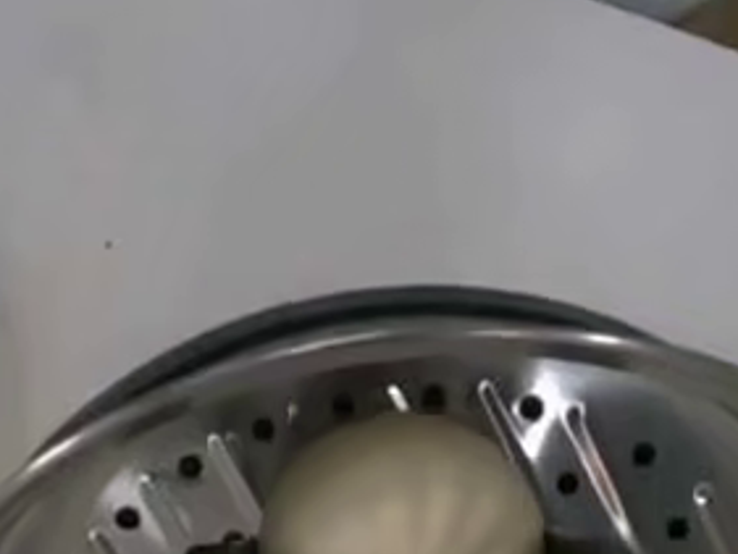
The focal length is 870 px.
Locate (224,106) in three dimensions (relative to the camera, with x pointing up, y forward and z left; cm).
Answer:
(7.1, 37.5, 6.1)

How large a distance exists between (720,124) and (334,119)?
0.17 m

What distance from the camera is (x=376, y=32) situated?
37.5cm

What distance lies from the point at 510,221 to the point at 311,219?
87 mm

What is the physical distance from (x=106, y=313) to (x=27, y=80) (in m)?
0.10

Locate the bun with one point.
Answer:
[403,526]

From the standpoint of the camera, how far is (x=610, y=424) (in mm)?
239

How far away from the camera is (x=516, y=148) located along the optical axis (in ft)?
1.25

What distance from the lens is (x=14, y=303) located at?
1.234 feet

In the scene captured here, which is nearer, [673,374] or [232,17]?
[673,374]

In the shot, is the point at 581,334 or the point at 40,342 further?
the point at 40,342

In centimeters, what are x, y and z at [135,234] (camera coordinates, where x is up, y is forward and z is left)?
(1.7, 37.7, 10.0)

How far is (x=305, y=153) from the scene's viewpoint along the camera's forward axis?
14.86 inches

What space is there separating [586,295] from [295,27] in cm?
17.0

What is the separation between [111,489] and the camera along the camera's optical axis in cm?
23.4

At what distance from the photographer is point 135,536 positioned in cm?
23.6

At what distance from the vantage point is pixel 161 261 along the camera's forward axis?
378 mm
